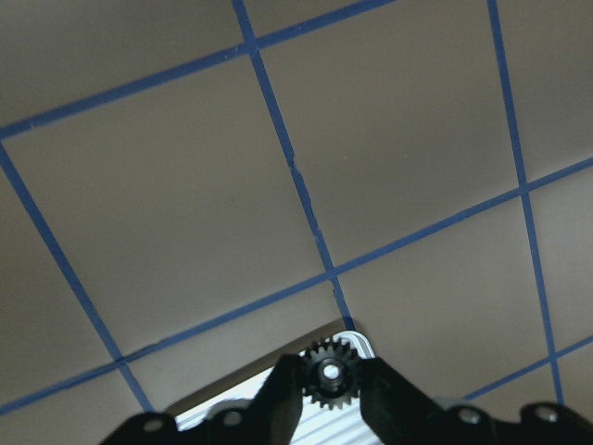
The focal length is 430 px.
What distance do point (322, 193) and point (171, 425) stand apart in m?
0.354

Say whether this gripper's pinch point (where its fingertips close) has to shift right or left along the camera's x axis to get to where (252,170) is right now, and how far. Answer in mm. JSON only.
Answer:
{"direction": "left", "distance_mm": 57}

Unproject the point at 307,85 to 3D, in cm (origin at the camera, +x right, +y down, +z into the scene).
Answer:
(0.8, -13.1, 41.1)

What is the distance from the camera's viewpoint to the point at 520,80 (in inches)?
17.79

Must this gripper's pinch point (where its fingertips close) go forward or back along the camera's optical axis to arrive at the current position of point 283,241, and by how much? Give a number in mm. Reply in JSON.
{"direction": "forward", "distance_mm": 287}

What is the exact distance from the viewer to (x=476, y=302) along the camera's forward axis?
20.28 inches

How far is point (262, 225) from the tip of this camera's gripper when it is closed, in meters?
0.288

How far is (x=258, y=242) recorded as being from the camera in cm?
44.2

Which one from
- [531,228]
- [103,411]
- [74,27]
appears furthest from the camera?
[531,228]

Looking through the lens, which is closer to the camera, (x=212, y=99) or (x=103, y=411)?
(x=212, y=99)

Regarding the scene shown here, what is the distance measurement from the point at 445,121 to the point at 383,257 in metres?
0.157

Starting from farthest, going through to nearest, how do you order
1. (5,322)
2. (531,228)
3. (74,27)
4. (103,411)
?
1. (531,228)
2. (103,411)
3. (5,322)
4. (74,27)

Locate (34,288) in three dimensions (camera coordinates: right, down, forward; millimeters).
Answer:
(-252, 63, 410)

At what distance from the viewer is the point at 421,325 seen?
1.667 feet

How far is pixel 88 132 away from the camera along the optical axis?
0.385m

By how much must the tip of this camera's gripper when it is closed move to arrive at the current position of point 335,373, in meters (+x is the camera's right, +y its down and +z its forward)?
(0.001, -0.008, -0.017)

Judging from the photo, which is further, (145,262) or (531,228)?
(531,228)

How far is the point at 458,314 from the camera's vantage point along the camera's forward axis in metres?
0.515

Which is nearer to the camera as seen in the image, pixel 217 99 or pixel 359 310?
pixel 217 99

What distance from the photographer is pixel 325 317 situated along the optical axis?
480 millimetres

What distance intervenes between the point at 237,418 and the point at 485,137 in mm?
436

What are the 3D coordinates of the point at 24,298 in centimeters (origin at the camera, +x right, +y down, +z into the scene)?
(-26.1, 7.2, 41.0)

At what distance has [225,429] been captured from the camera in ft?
0.340

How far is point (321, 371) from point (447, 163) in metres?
0.370

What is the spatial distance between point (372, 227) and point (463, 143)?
0.433 ft

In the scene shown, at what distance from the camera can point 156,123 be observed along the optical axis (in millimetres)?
394

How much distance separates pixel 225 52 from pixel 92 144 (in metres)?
0.146
